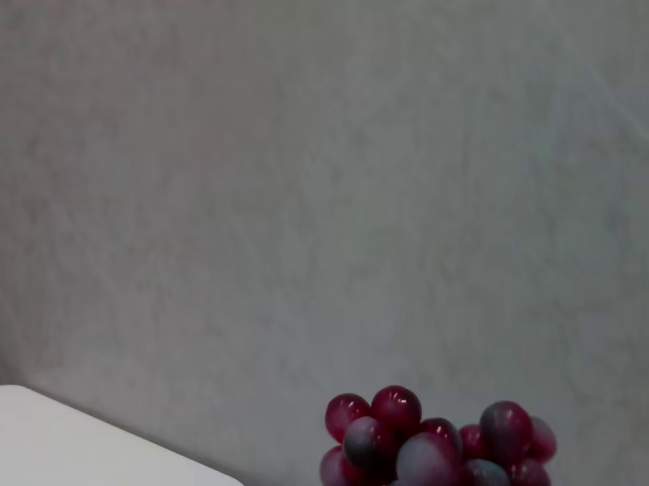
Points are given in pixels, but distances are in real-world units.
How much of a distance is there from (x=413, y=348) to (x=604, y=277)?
0.586 feet

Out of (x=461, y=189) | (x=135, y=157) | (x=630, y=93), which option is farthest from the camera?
(x=135, y=157)

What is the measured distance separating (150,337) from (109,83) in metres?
0.305

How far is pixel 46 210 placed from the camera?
2.651ft

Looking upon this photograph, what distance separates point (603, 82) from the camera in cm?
48.2

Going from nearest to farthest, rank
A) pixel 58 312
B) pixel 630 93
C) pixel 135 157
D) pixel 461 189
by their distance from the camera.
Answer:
pixel 630 93 → pixel 461 189 → pixel 135 157 → pixel 58 312

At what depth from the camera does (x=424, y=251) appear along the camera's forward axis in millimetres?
562

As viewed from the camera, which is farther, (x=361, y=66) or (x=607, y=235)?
(x=361, y=66)

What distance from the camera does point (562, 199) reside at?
504 mm

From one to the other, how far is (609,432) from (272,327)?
33.1cm

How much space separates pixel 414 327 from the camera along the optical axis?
0.574 m

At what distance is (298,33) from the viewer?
0.602m

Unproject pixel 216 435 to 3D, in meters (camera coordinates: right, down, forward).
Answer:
(-0.131, 0.219, 0.703)

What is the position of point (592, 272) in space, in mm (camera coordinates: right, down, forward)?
(210, 23, 498)

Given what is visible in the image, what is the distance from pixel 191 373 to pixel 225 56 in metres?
0.357

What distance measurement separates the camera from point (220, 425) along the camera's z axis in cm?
69.9

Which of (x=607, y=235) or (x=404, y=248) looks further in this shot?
(x=404, y=248)

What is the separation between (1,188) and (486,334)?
68.0cm

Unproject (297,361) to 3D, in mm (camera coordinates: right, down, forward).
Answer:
(-35, 123, 640)

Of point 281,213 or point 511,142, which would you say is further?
point 281,213

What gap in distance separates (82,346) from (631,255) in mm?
650

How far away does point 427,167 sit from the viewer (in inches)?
21.78

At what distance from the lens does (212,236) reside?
0.679m
